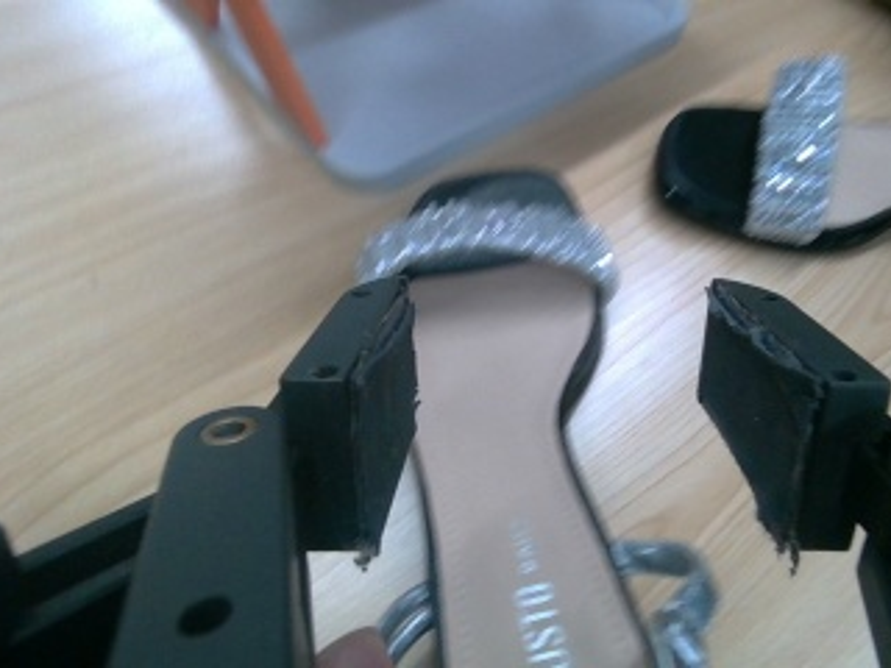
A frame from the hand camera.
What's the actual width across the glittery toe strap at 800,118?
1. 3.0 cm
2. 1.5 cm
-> 1
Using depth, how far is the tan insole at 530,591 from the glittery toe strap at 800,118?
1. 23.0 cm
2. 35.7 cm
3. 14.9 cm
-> 1
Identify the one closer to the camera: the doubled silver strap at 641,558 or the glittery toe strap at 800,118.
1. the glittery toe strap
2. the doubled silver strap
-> 2
